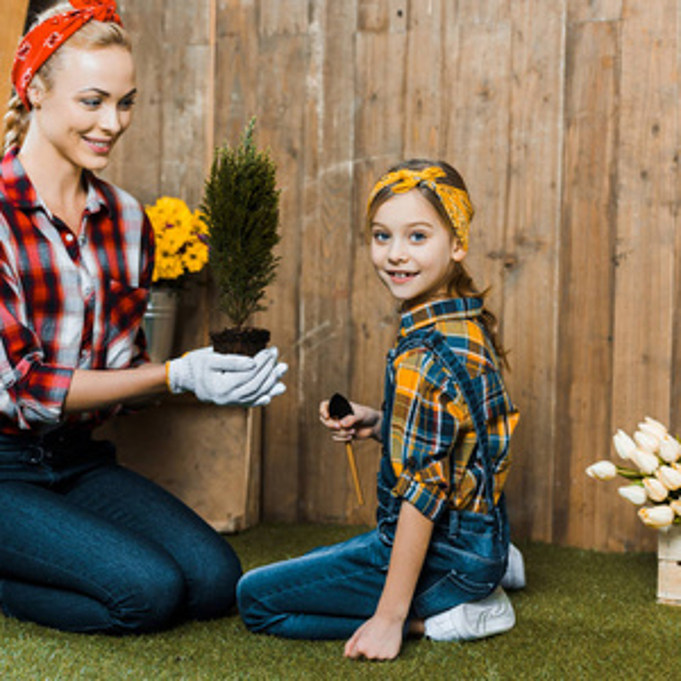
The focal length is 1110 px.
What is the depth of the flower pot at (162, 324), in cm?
268.9
